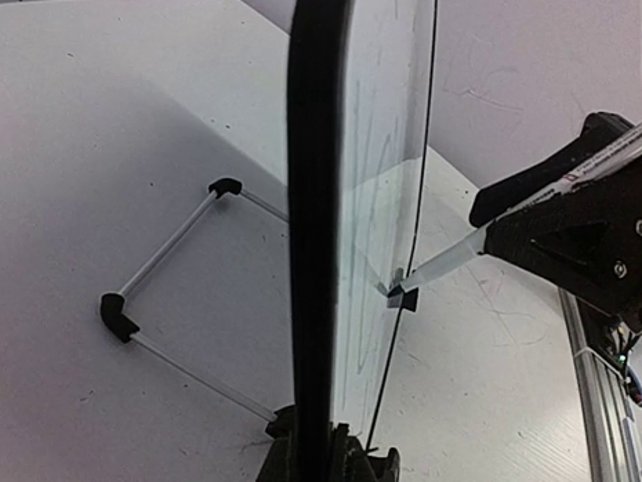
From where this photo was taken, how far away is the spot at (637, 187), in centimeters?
The depth is 14.6 centimeters.
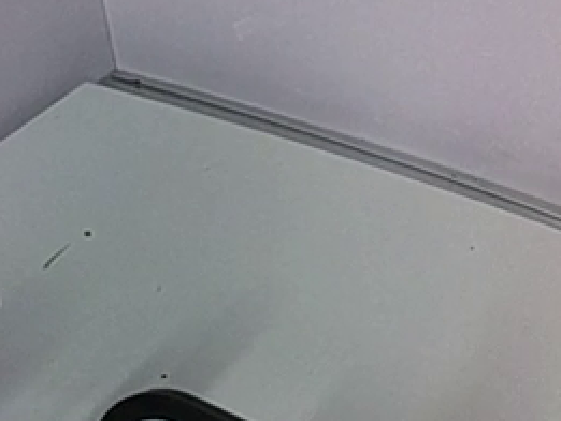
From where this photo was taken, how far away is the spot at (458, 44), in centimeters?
The depth is 49.2 centimeters.
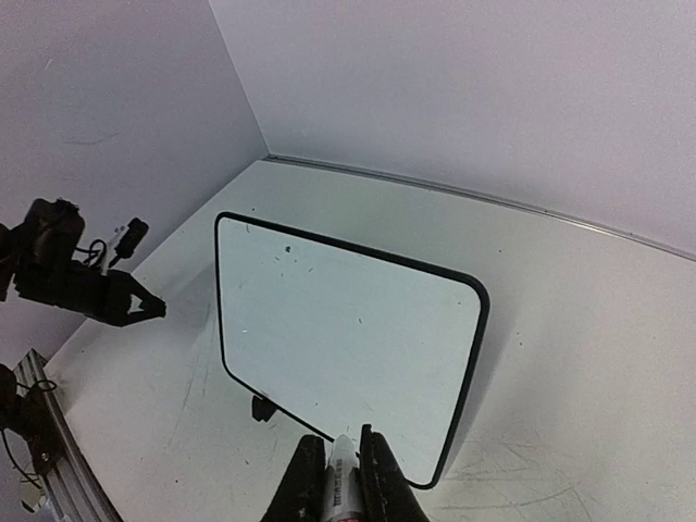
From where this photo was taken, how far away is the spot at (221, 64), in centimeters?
The depth is 76.6 centimeters.
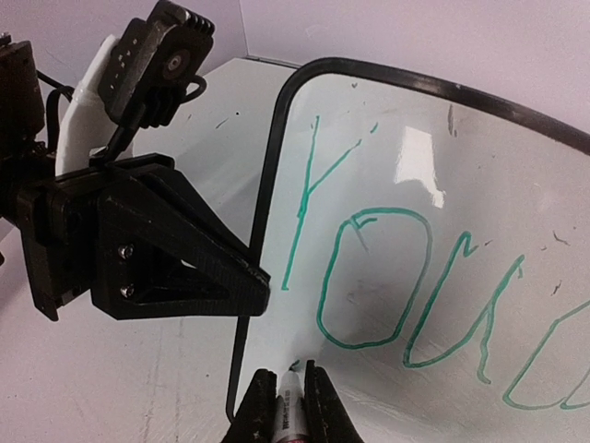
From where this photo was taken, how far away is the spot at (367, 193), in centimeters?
The depth is 9.9 centimeters.
